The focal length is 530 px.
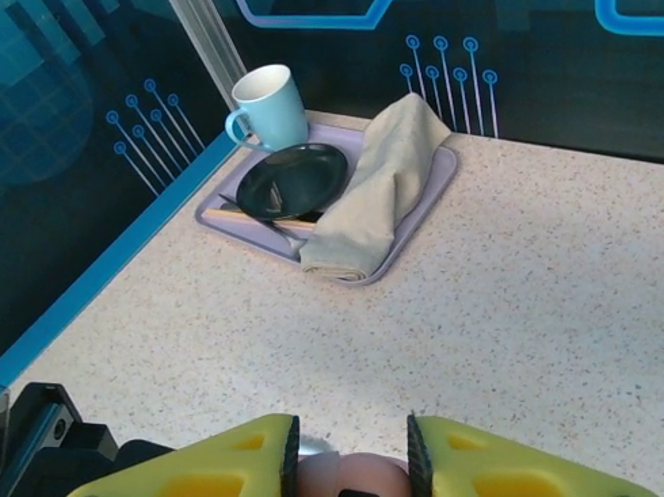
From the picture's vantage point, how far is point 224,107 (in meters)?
0.88

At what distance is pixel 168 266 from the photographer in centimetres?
68.9

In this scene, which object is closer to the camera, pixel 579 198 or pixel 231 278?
pixel 579 198

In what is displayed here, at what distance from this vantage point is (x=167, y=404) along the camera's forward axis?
54.6cm

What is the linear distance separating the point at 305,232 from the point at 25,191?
0.36 meters

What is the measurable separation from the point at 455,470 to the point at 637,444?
39.3 centimetres

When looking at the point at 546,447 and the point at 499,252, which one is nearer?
the point at 546,447

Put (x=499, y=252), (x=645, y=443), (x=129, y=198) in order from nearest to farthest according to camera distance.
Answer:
(x=645, y=443)
(x=499, y=252)
(x=129, y=198)

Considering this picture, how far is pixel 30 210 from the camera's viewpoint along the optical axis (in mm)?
682

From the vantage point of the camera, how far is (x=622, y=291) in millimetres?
463

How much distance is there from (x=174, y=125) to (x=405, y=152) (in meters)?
0.40

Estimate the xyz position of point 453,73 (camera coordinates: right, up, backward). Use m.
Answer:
(0.142, 0.205, -0.617)

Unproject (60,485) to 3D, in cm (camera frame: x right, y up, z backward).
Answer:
(-7.2, -6.3, -14.2)

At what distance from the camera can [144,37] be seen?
740 millimetres

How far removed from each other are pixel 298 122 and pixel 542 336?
0.43m

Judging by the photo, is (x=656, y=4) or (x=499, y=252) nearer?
(x=656, y=4)

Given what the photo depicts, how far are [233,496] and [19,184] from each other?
71.2cm

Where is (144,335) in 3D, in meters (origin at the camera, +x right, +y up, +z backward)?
(-0.218, -0.101, -0.621)

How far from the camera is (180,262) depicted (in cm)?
68.8

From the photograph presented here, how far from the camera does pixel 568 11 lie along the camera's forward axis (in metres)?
0.49

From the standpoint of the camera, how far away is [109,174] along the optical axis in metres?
0.75

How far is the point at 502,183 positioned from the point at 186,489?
57.6 cm

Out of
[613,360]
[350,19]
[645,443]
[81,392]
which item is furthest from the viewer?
[350,19]
